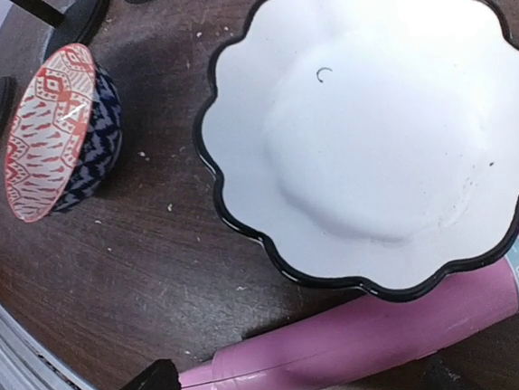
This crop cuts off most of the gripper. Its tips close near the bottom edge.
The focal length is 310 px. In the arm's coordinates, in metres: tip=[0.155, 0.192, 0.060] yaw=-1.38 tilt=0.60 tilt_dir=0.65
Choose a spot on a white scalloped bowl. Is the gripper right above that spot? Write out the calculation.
White scalloped bowl: pixel (217, 136)
Spot straight below the gripper: (312, 361)
Gap right in the image: about -0.036 m
Gap up in the image: about 0.089 m
Image right, in the arm's axes = (cos(yaw), sin(yaw)) = (cos(-1.38), sin(-1.38)) = (0.190, -0.982)
Image up, in the arm's axes = (-sin(yaw), cos(yaw)) = (0.982, 0.190)
Move = gap right * image right + gap up * image up = -0.036 * (0.190, -0.982) + 0.089 * (0.982, 0.190) = (0.081, 0.052) m
New position = tip + move = (0.155, 0.192) + (0.081, 0.052) = (0.236, 0.244) m
Distance to move = sqrt(0.081^2 + 0.052^2) = 0.096 m
Lined up (within 0.02 m)? 0.096 >= 0.02, so no
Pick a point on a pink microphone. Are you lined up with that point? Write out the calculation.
Pink microphone: pixel (380, 339)
Spot straight below the gripper: (312, 361)
Gap right in the image: about 0.025 m
Gap up in the image: about 0.010 m
Image right, in the arm's axes = (cos(yaw), sin(yaw)) = (cos(-1.38), sin(-1.38)) = (0.190, -0.982)
Image up, in the arm's axes = (-sin(yaw), cos(yaw)) = (0.982, 0.190)
Move = gap right * image right + gap up * image up = 0.025 * (0.190, -0.982) + 0.010 * (0.982, 0.190) = (0.015, -0.023) m
New position = tip + move = (0.155, 0.192) + (0.015, -0.023) = (0.170, 0.169) m
Distance to move = sqrt(0.015^2 + (-0.023)^2) = 0.027 m
Lined up (within 0.02 m)? 0.027 >= 0.02, so no
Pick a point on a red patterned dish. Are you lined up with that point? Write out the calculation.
Red patterned dish: pixel (54, 136)
Spot straight below the gripper: (312, 361)
Gap right in the image: about -0.199 m
Gap up in the image: about 0.128 m
Image right, in the arm's axes = (cos(yaw), sin(yaw)) = (cos(-1.38), sin(-1.38)) = (0.190, -0.982)
Image up, in the arm's axes = (-sin(yaw), cos(yaw)) = (0.982, 0.190)
Move = gap right * image right + gap up * image up = -0.199 * (0.190, -0.982) + 0.128 * (0.982, 0.190) = (0.088, 0.220) m
New position = tip + move = (0.155, 0.192) + (0.088, 0.220) = (0.243, 0.412) m
Distance to move = sqrt(0.088^2 + 0.220^2) = 0.237 m
Lined up (within 0.02 m)? 0.237 >= 0.02, so no
